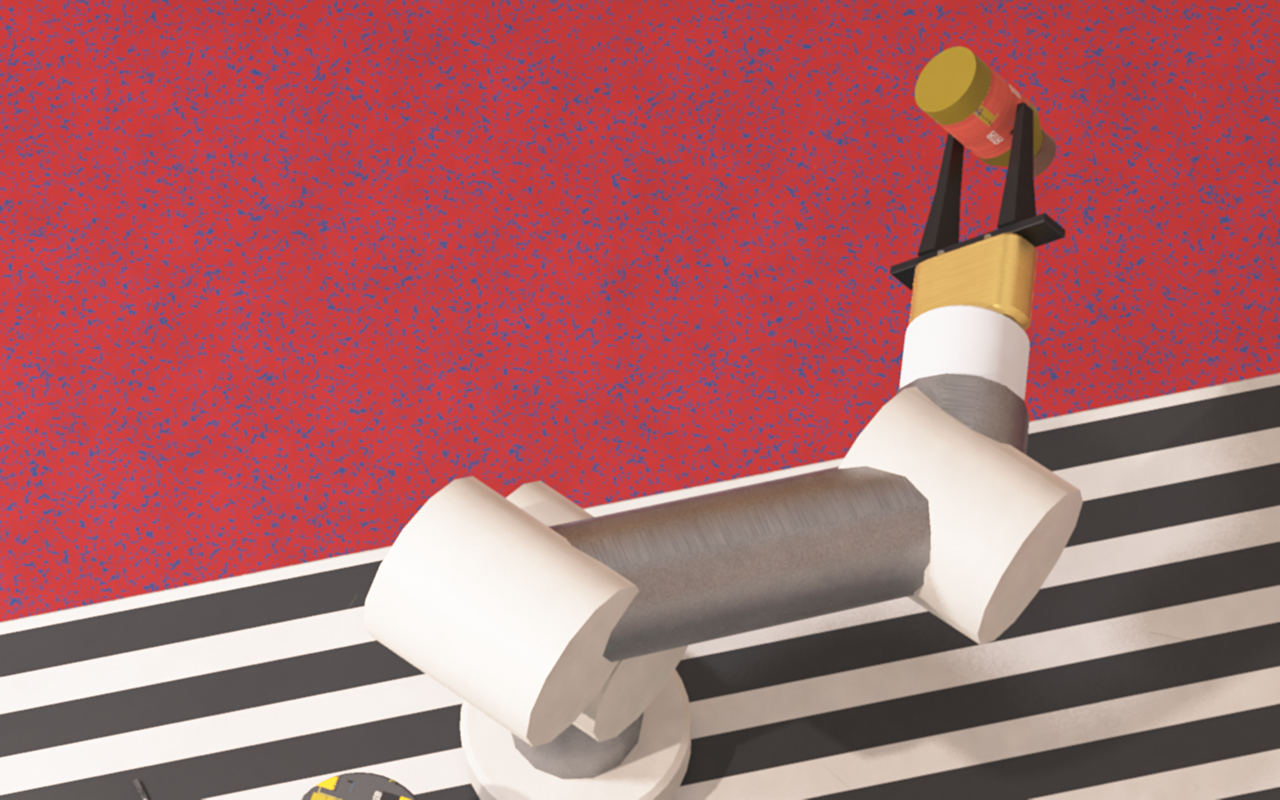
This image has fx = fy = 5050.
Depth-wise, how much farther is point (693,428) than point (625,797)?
1.1 meters
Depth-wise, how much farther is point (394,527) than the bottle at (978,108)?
1.1 meters
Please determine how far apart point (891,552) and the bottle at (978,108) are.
0.3 meters
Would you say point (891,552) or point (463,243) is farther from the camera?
point (463,243)
